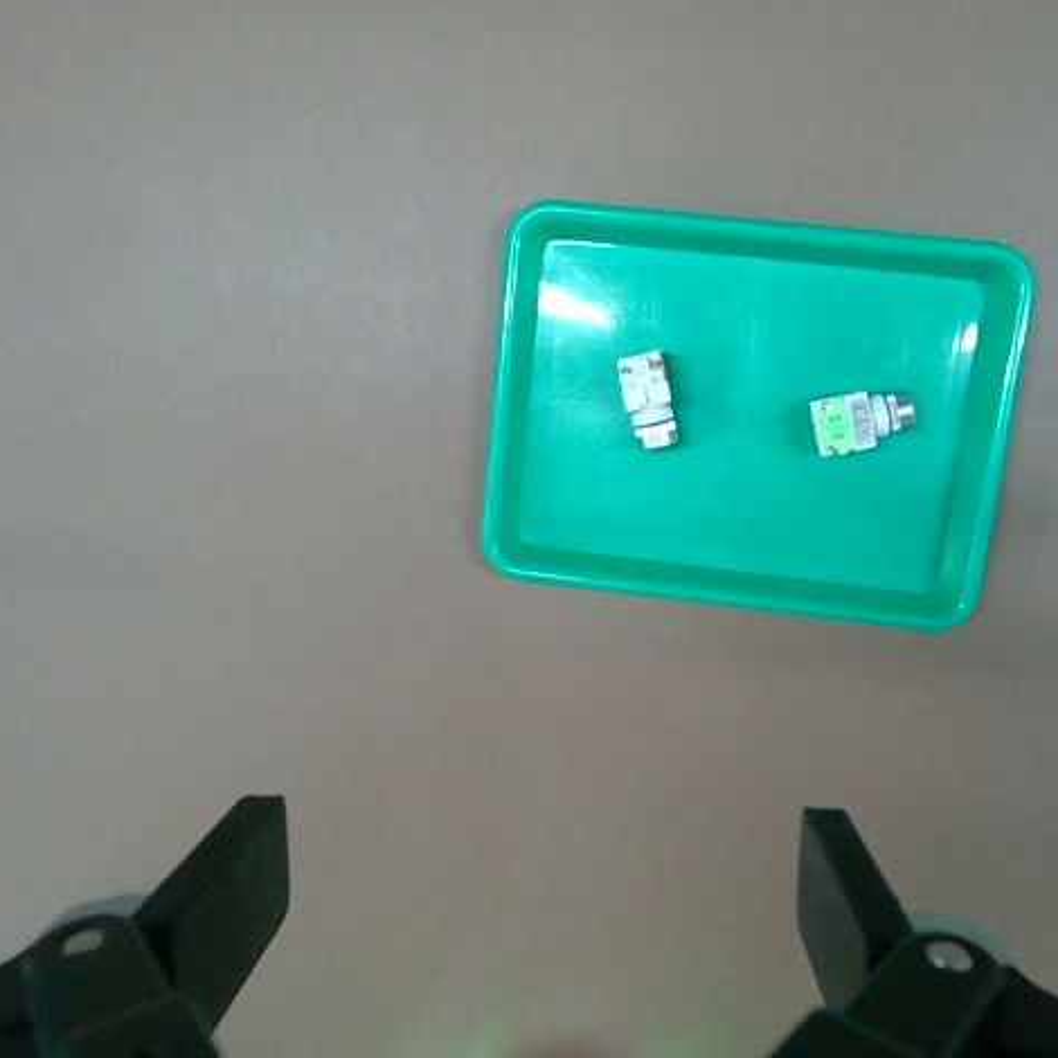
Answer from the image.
Does the width of the green tray exceed 5.3 in? Answer yes or no.
Yes
